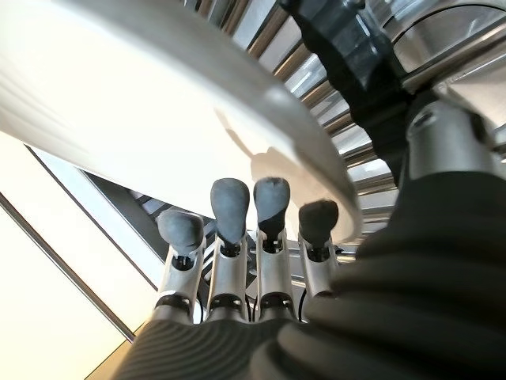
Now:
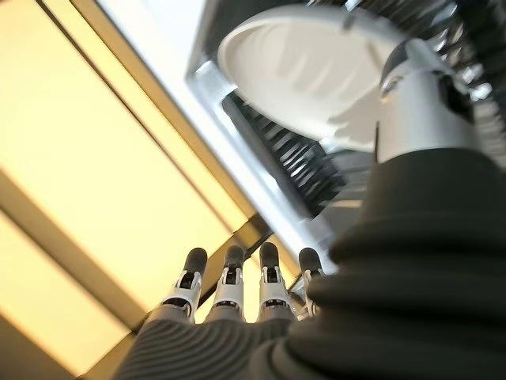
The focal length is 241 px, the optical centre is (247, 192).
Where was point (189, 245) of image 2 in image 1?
[55, 351]
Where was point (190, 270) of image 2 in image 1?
on the gripper
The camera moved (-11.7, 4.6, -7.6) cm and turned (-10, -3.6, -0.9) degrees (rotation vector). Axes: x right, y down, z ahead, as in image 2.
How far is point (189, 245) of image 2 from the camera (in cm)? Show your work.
Same point in image 1: (55, 351)
Lens distortion: small
Corrected for the turn = (55, 351) rotated by (10, 3.6, 0.9) degrees = (92, 289)
Parallax in x = 92 - 189 = -97 px
Pixels from centre = 92 - 247 = -155 px
Depth = (focal length * move right - pixels from centre * move ahead) / parallax = (241 * (-11.7) - (-155) * (-7.6)) / (-97) = (-2819.7 - 1178) / (-97) = -3997.7 / (-97) = 41.2 cm
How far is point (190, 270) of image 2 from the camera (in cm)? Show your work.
Same point in image 1: it moves with the camera, so can't triangulate
Depth ≈ 10.7 cm
